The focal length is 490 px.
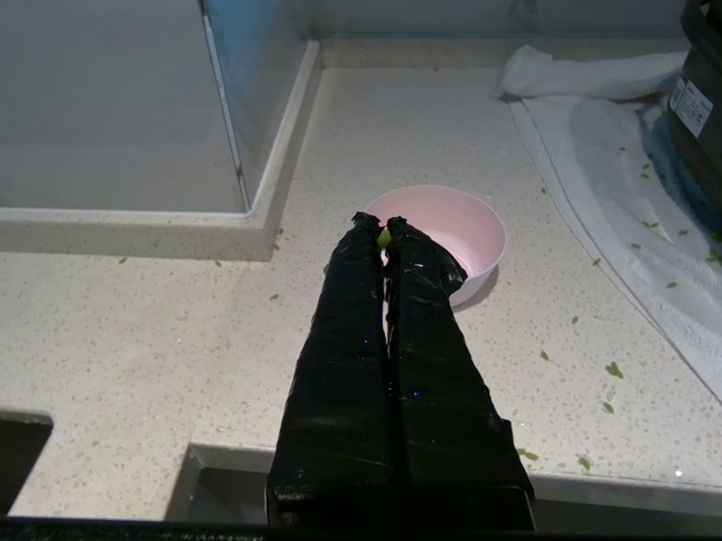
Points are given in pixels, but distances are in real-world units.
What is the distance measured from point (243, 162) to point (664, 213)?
1.294ft

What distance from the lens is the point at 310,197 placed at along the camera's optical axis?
20.24 inches

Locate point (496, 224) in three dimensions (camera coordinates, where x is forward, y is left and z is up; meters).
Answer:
(0.420, -0.112, 0.039)

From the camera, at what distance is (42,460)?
0.318 m

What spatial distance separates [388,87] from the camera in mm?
685

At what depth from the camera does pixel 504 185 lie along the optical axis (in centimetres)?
52.6

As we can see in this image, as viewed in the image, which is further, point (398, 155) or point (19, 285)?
point (398, 155)

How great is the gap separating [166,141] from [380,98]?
362 millimetres

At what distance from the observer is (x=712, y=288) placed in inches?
16.37

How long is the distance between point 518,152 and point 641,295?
8.72 inches

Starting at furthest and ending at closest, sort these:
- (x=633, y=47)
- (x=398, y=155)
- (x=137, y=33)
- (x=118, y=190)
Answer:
(x=633, y=47) > (x=398, y=155) > (x=118, y=190) > (x=137, y=33)

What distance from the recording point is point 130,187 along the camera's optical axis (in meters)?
0.414

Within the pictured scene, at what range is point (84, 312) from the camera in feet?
1.340

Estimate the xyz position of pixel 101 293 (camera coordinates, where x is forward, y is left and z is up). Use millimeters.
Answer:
(422, 232, -20)

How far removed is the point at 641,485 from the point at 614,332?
0.119 m

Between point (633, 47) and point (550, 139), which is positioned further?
point (633, 47)

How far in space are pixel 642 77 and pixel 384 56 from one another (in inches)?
13.35

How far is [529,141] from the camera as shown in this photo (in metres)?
0.578

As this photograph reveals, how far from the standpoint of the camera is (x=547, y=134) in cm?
58.3

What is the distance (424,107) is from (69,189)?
0.428 m

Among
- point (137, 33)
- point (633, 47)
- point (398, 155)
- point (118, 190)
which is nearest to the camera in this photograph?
point (137, 33)

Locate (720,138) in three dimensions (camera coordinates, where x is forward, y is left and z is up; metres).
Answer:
(0.419, -0.293, 0.108)

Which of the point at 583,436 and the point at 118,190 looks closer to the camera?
the point at 583,436
